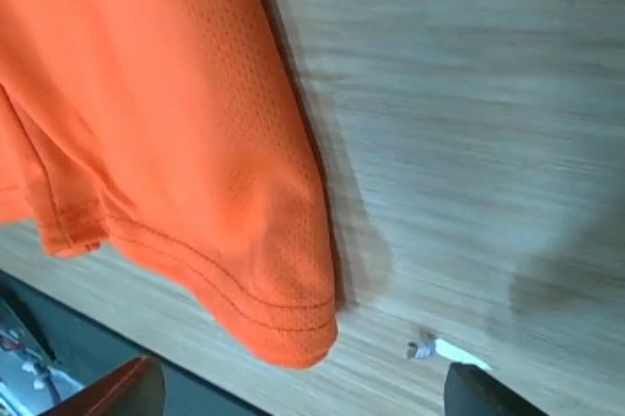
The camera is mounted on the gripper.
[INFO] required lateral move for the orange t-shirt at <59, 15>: left
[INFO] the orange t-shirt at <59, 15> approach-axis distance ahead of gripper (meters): 0.078
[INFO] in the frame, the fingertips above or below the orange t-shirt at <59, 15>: below
